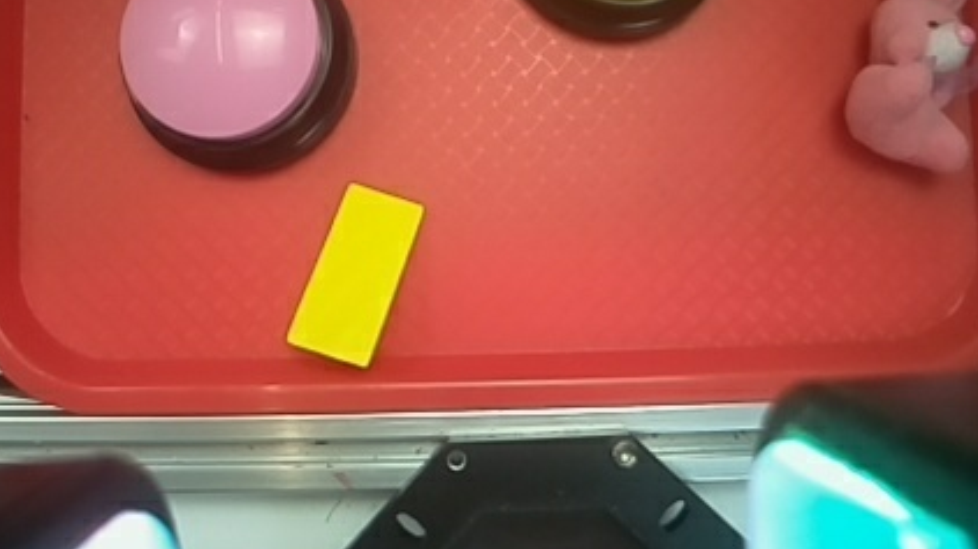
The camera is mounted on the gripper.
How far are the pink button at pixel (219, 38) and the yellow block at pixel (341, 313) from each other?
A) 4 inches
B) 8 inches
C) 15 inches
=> A)
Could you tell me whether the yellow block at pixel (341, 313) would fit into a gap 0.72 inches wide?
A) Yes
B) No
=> B)
